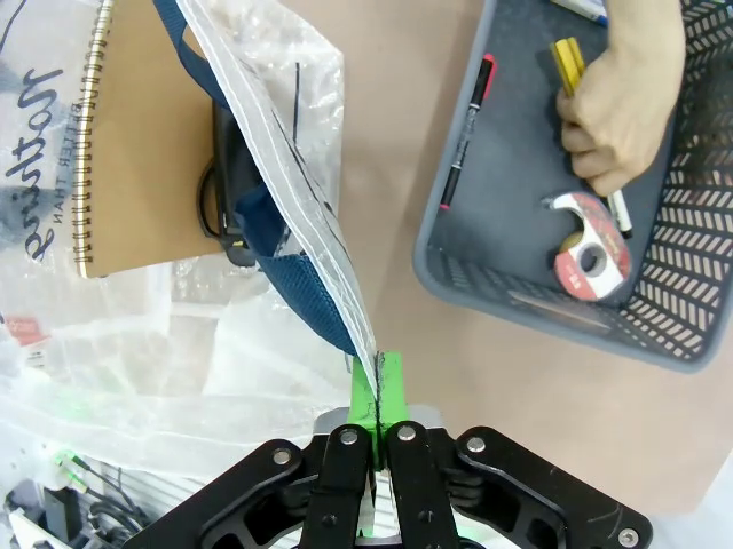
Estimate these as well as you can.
depth from camera for the spot at (394, 382)
(Unit: centimetres) Answer: 13
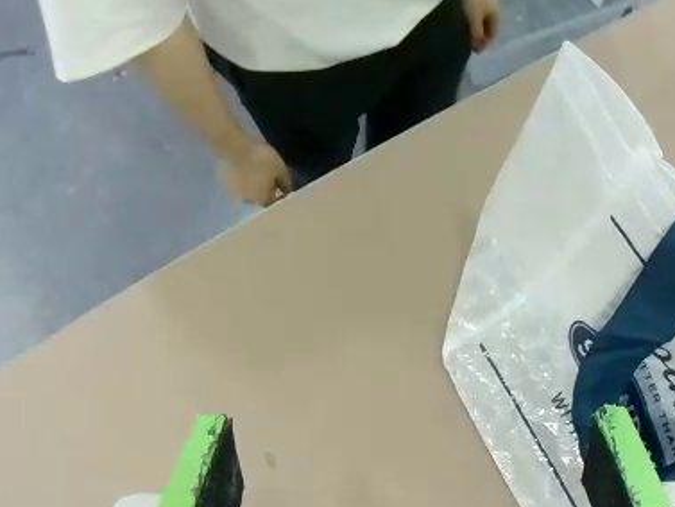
depth from camera for the shopping bag at (659, 352)
(Unit: centimetres) Answer: 33
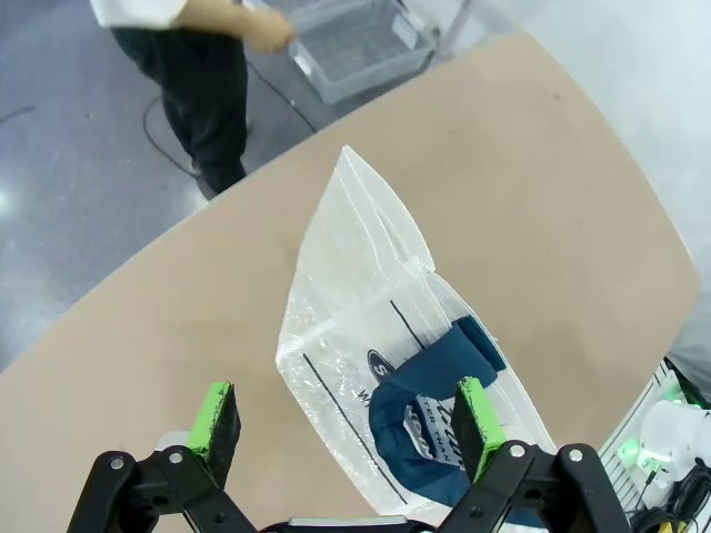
depth from camera for the spot at (491, 38)
(Unit: centimetres) Answer: 141
